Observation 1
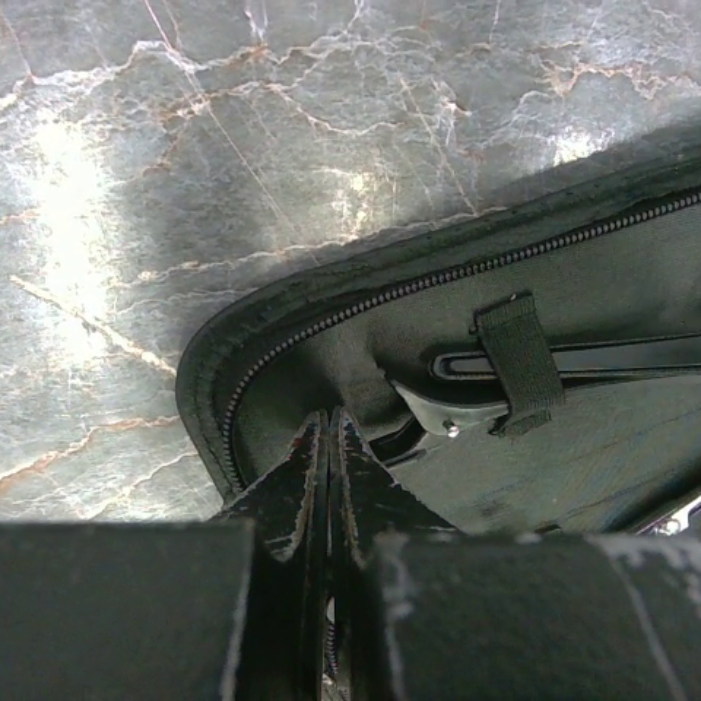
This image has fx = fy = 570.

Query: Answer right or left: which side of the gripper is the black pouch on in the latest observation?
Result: right
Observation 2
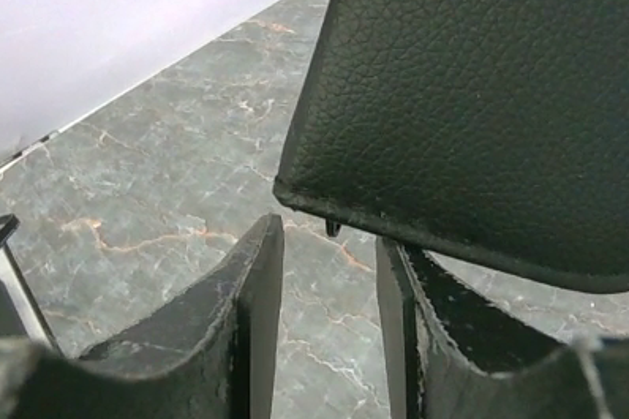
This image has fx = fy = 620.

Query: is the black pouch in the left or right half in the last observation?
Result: right
